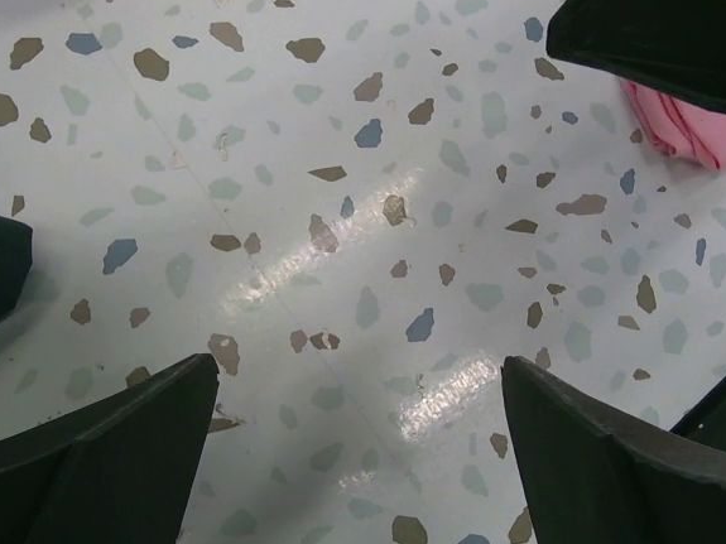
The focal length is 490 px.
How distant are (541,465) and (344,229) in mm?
160

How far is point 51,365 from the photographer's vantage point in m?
0.219

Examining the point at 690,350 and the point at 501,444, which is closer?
the point at 501,444

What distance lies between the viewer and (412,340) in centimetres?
24.2

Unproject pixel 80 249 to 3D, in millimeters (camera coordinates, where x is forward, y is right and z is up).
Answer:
(230, -129, 10)

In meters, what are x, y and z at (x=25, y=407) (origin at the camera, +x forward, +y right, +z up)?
(0.215, -0.145, -0.058)

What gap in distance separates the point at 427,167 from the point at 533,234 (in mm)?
67

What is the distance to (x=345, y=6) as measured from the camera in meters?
0.271

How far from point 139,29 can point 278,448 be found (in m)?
0.217

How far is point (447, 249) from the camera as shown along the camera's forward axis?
0.829 feet

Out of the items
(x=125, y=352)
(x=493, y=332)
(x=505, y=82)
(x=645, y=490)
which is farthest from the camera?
(x=505, y=82)

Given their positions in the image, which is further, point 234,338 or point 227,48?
point 227,48

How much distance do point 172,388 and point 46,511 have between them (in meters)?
0.044

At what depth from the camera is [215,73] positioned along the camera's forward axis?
25.4cm

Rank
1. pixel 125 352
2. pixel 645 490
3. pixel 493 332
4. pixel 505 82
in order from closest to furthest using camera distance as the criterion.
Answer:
1. pixel 645 490
2. pixel 125 352
3. pixel 493 332
4. pixel 505 82

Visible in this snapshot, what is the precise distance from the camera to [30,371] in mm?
218

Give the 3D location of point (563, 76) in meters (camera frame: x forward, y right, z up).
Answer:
(0.281, 0.117, 0.113)

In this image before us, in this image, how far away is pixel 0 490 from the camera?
6.5cm

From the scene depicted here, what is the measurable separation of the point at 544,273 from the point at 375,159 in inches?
4.23

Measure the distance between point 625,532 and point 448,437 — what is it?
16.7 centimetres

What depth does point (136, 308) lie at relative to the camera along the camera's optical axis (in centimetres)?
22.8

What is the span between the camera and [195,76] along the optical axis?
0.252m

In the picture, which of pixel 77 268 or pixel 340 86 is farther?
pixel 340 86
